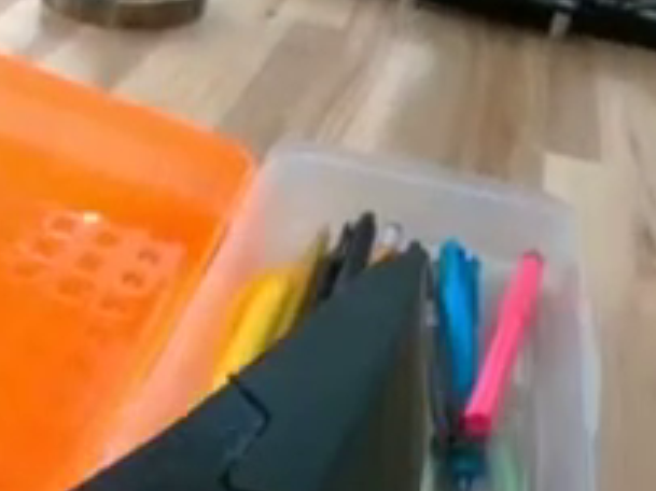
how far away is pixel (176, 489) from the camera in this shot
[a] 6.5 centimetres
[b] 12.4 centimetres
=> [a] 6.5 centimetres
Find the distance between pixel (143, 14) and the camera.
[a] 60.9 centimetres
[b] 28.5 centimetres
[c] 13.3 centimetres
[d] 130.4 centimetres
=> [a] 60.9 centimetres
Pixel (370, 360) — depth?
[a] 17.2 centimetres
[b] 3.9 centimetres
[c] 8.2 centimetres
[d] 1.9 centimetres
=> [c] 8.2 centimetres
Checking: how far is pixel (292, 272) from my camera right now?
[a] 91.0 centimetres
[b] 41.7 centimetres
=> [b] 41.7 centimetres
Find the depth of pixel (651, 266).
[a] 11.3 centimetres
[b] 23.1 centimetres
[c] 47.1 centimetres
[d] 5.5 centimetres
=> [c] 47.1 centimetres
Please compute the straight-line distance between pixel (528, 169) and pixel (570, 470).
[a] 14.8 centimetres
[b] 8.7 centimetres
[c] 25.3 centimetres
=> [c] 25.3 centimetres
